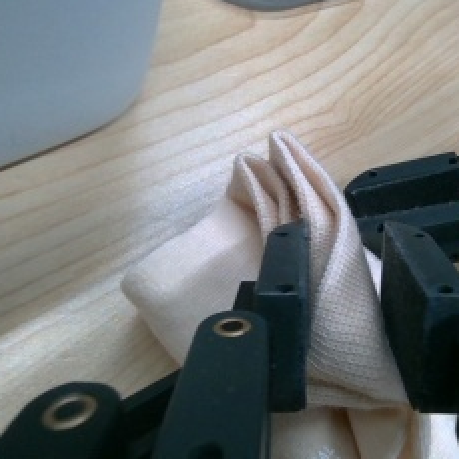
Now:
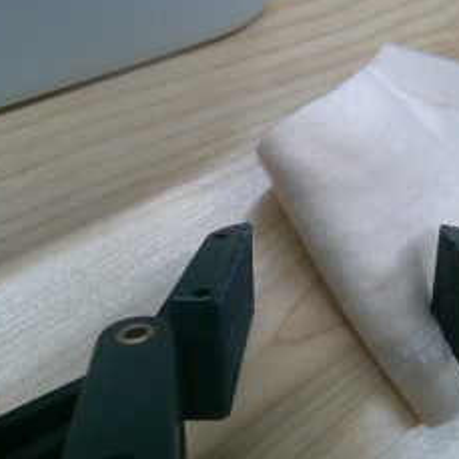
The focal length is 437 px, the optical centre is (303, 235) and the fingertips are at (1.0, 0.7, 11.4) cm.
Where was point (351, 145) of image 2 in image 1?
[218, 273]
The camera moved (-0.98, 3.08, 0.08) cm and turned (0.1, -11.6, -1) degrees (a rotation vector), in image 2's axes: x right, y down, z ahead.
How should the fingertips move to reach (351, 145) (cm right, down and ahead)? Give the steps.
In image 1: (218, 273)
Lens distortion: small
Without the rotation = (218, 273) rotated by (-0.1, 11.6, 1) degrees = (307, 272)
Shift in y = 272 − 145 = 127 px
Pixels from centre = 272 − 235 = 37 px
Depth = (focal length × move down − pixels from centre × move ahead) ÷ shift = (437 × 3.08 − 37 × 0.08) ÷ 127 = (1345.96 − 2.96) ÷ 127 = 1343 ÷ 127 = 10.6 cm
Right of the camera = (x − centre x) × depth ÷ focal length = (351 − 303) × 10.6 ÷ 437 = 1.2 cm
Down from the camera = (y − centre y) × depth ÷ focal length = (145 − 235) × 10.6 ÷ 437 = -2.2 cm
Offset = (right, down, depth) − fingertips = (1.2, -2.2, 10.6) − (1.0, 0.7, 11.4) = (0.2, -2.9, -0.8) cm
Would closing now pinch that exact spot? no
